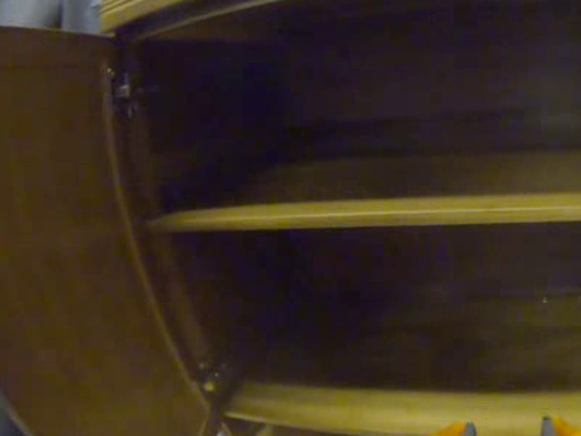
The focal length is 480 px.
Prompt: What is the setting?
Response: Inside an open wooden cabinet

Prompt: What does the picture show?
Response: The picture shows an open wooden cabinet with a dark, empty-looking interior and a gripper at the bottom edge.

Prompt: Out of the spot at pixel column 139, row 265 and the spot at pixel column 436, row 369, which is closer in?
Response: The spot at pixel column 139, row 265.

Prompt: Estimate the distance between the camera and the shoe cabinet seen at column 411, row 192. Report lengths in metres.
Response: 0.412 m.

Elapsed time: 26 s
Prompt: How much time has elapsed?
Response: 26 seconds have elapsed.

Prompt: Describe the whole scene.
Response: A wooden cabinet stands open, with its brown door swung out to the left on metal hinges. Inside are a middle shelf and a bottom shelf with lighter front edges, and both look empty in the dim light. Orange-tipped gripper fingers show at the bottom right.

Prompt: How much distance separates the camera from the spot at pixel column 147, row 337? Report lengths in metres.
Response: 0.447 m.

